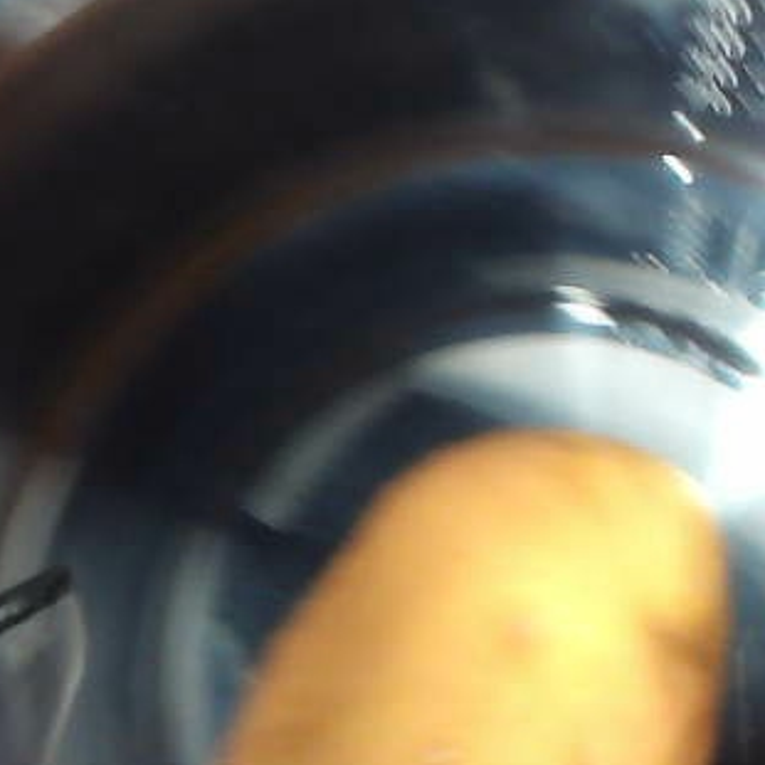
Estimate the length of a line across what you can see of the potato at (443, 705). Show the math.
True size: about 6.0 cm
Endpoints: (243, 705), (719, 705)
Size in pixels = 719 - 243 = 476 px
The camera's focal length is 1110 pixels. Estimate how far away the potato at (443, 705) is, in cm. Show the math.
Distance = focal length * true size / size in pixels = 1110 * 6.0 / 476 = 14.0 cm
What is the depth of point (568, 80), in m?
0.157
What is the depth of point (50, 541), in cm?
16.8
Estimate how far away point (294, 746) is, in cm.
13.4
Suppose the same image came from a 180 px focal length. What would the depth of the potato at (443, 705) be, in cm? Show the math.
Distance = focal length * true size / size in pixels = 180 * 6.0 / 476 = 2.3 cm
